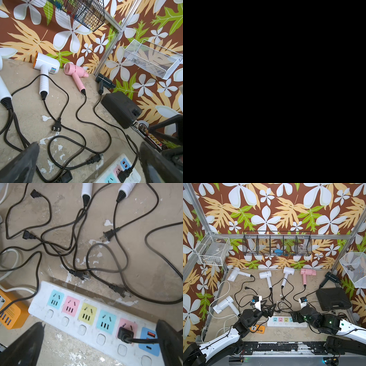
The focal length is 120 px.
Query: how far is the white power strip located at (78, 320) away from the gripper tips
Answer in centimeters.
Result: approx. 16.8 centimeters
